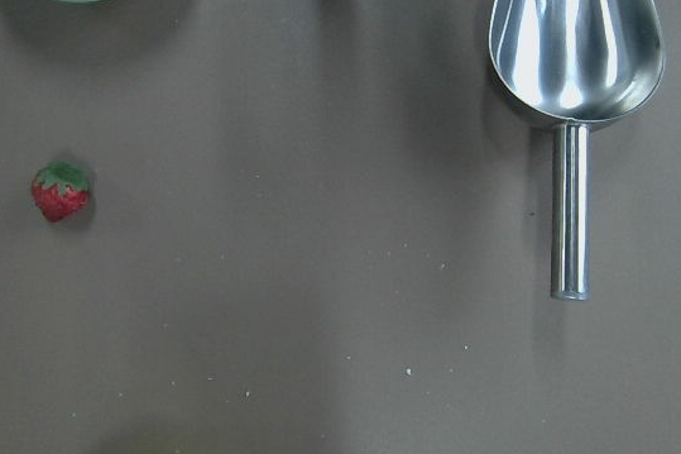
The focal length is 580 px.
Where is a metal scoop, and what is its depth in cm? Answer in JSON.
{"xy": [574, 32], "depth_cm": 34.8}
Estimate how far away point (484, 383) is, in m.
0.346
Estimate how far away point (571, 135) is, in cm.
31.4
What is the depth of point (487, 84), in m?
0.365
